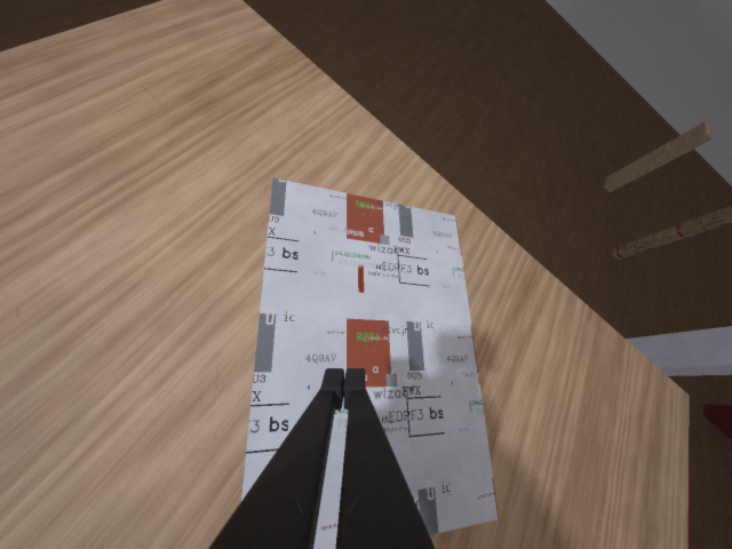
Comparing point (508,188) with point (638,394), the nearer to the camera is point (638,394).
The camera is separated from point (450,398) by 27.7 cm.
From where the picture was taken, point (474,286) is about 33.3 cm away.
